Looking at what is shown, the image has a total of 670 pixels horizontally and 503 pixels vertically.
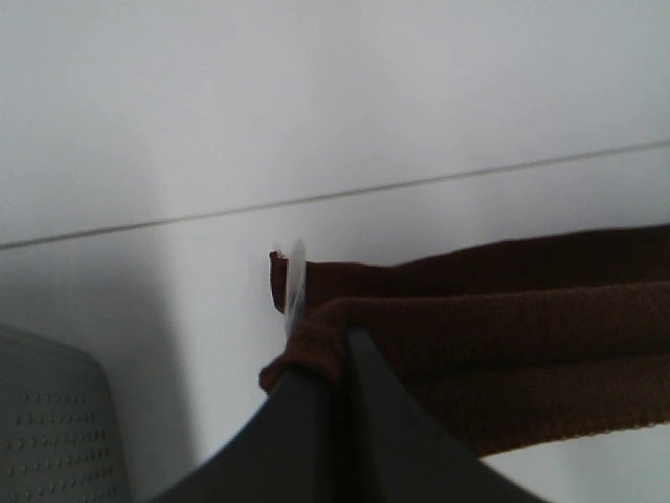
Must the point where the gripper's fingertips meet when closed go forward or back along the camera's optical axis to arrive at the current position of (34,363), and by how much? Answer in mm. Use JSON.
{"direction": "forward", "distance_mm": 122}

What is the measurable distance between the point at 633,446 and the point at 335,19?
404 mm

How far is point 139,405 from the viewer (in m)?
0.35

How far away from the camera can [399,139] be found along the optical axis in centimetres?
42.2

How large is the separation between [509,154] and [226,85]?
0.24 m

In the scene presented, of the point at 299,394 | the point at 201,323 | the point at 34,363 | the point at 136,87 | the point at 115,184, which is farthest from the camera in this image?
the point at 136,87

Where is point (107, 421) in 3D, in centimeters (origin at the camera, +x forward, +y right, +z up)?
(30.7, -13.3, -11.3)

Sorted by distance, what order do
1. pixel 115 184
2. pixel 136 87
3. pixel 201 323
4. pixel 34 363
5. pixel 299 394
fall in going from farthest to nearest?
1. pixel 136 87
2. pixel 115 184
3. pixel 201 323
4. pixel 34 363
5. pixel 299 394

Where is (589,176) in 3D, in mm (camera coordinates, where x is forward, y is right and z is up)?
(412, 203, 41)

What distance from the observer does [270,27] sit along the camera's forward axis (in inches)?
18.17

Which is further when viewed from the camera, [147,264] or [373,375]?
[147,264]

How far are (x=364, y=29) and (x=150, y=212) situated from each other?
0.24 m

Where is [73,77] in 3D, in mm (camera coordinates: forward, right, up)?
(440, -219, 128)

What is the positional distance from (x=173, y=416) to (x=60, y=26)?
0.35m

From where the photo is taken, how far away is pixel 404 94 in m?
0.44

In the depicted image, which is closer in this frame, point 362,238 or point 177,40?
point 362,238

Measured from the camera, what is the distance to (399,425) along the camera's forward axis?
0.255 feet

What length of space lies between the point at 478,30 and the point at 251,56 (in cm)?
20.2

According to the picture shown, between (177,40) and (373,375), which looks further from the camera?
(177,40)

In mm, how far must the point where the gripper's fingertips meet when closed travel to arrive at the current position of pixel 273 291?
254

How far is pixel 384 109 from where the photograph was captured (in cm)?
43.3

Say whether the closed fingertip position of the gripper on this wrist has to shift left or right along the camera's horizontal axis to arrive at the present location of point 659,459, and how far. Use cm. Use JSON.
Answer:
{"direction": "right", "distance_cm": 21.3}

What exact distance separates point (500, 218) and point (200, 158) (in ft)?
0.79

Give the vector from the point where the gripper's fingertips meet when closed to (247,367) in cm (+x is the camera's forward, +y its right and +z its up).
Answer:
(23.7, -5.9, -6.4)

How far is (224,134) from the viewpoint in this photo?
42.2 centimetres

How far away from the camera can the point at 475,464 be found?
68 mm

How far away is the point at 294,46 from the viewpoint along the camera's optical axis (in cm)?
45.5
